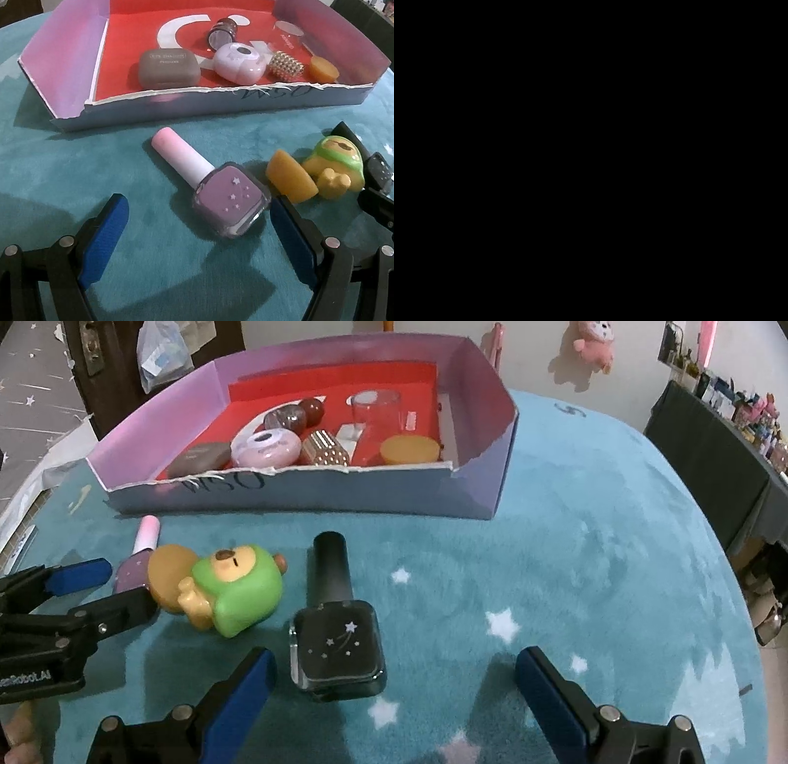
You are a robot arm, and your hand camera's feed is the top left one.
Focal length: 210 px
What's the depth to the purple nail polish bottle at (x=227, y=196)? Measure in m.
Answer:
0.110 meters
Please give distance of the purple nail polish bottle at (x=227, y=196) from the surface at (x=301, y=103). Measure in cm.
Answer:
11.2 centimeters
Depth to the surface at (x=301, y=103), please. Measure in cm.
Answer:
16.3 centimeters
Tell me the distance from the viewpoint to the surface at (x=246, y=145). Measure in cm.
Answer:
15.0 centimeters
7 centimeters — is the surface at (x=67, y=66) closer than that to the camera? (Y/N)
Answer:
N
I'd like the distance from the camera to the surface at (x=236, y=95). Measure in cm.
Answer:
12.9 centimeters
